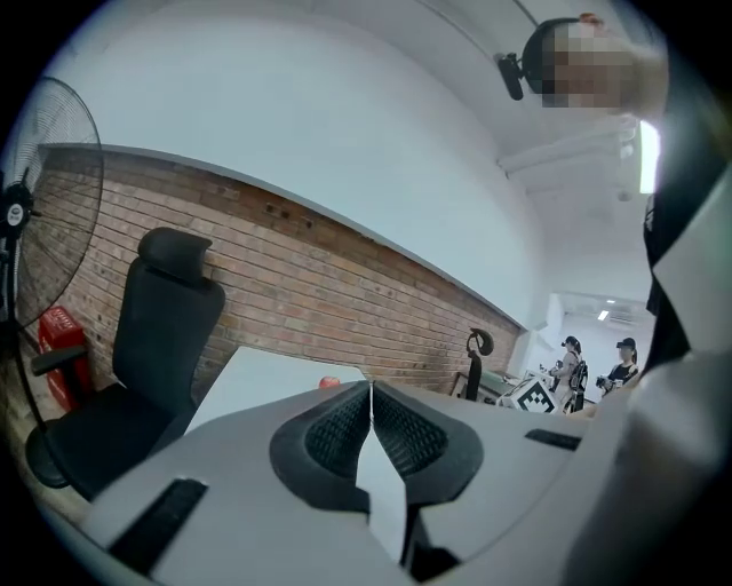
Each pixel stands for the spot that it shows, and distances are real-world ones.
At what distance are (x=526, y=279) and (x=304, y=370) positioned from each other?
2.508 m

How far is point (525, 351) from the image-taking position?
201.7 cm

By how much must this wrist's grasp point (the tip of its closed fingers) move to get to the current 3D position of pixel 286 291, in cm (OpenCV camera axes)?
(-38.8, -7.0, 64.3)

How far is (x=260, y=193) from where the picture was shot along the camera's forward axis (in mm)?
642

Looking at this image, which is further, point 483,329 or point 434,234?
point 483,329

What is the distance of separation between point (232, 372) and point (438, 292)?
1.231 metres

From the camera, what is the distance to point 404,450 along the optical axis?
0.072 metres

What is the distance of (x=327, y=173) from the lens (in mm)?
637

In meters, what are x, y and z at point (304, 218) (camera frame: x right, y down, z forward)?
(-0.302, -0.363, 0.747)

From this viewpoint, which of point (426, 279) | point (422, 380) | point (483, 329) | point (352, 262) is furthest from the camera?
point (483, 329)

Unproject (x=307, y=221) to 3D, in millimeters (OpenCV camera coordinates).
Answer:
(-292, -348, 754)

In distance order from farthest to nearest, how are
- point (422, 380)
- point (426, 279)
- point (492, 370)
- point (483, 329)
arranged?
point (492, 370), point (483, 329), point (422, 380), point (426, 279)

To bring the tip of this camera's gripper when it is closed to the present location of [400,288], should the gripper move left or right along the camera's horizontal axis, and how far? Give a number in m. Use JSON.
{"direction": "right", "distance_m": 0.185}

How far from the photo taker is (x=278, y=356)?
2.397 ft

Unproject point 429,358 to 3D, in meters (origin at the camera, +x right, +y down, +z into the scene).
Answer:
(0.459, 0.485, 1.227)

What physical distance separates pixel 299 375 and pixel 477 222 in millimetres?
1472

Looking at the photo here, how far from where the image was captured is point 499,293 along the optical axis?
135.8 cm

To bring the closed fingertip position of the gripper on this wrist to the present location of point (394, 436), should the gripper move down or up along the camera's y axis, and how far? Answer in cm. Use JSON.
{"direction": "down", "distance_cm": 2.6}

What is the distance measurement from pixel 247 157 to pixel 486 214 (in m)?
1.575

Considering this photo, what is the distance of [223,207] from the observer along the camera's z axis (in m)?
0.583

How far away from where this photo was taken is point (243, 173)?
0.496 meters

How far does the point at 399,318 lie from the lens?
105.2 centimetres

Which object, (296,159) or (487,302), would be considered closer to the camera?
(296,159)

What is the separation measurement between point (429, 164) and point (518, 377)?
3.008m

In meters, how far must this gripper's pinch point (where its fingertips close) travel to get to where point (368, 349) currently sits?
0.907

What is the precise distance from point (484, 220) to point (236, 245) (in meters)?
1.615

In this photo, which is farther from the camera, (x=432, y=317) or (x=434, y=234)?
(x=432, y=317)
